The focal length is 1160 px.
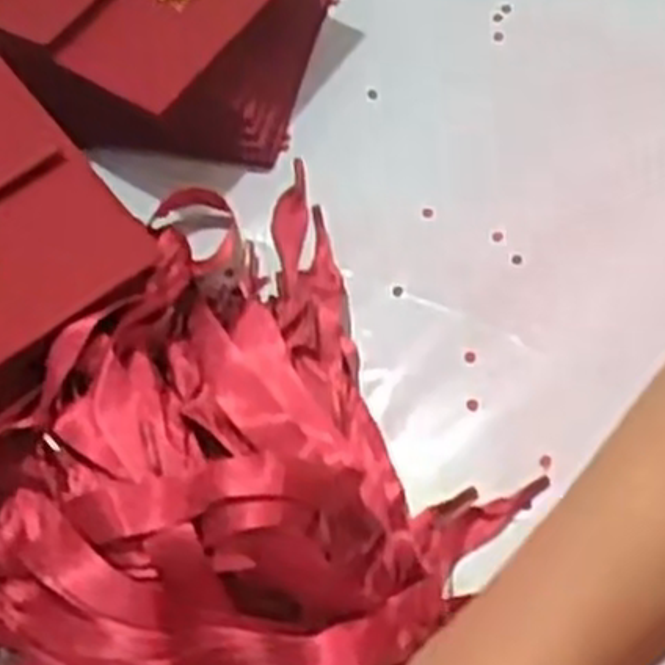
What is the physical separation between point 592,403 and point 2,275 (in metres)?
0.265

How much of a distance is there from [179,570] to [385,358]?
5.72 inches

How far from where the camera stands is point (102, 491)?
43.2 cm

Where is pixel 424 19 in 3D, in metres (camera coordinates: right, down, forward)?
(0.050, -0.169, 0.624)

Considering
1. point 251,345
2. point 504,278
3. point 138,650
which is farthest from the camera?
point 504,278

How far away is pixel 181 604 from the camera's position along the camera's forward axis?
0.425 m

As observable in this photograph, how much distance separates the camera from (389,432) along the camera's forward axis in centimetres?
50.6

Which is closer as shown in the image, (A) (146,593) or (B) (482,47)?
(A) (146,593)

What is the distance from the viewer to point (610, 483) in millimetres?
280

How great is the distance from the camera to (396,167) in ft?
1.880

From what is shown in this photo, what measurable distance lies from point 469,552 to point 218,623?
0.113 m

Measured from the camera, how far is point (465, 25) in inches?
24.53

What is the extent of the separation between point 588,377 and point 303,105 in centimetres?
20.7

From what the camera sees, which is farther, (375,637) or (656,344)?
(656,344)

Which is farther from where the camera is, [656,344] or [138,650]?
[656,344]

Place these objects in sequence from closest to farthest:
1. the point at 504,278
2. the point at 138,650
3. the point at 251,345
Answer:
the point at 138,650
the point at 251,345
the point at 504,278

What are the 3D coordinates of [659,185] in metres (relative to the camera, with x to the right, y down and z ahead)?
(0.161, -0.072, 0.568)

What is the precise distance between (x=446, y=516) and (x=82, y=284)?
0.187m

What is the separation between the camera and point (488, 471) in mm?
496

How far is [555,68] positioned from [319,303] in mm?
193

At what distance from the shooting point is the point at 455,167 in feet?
1.889

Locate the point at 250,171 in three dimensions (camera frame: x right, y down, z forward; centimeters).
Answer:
(-4.1, -8.1, 58.2)

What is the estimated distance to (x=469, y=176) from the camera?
0.573 meters
